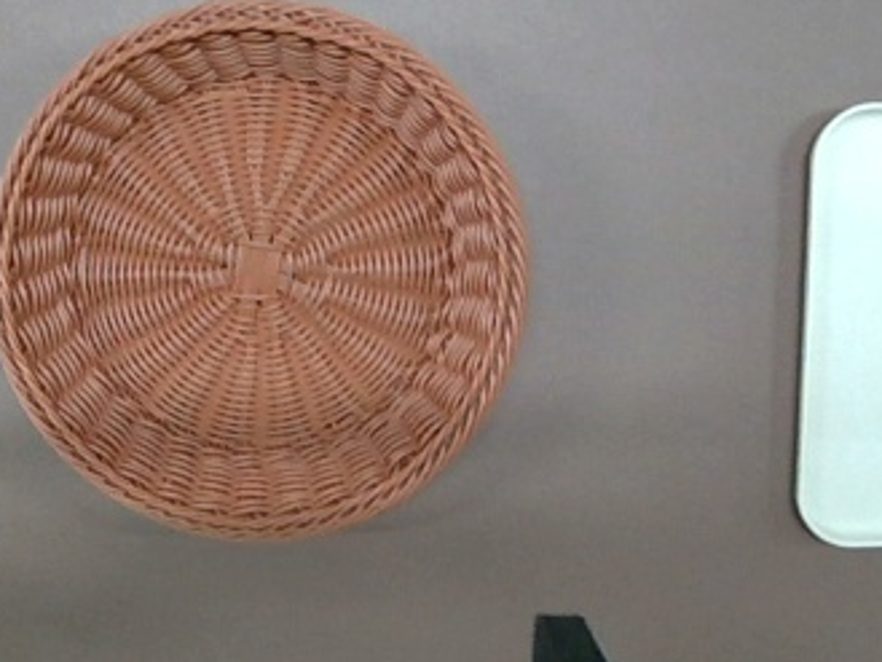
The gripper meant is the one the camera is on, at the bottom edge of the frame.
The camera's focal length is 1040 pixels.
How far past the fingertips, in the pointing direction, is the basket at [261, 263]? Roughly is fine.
Roughly 45 centimetres

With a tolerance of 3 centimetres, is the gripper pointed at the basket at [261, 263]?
Yes

